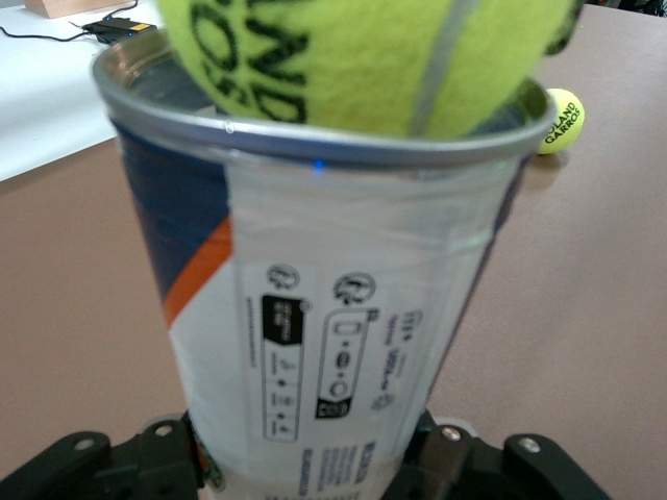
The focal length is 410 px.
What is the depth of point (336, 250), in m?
0.06
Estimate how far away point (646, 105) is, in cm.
53.6
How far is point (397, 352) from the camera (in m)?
0.08
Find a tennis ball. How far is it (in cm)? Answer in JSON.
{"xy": [403, 68], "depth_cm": 5.5}
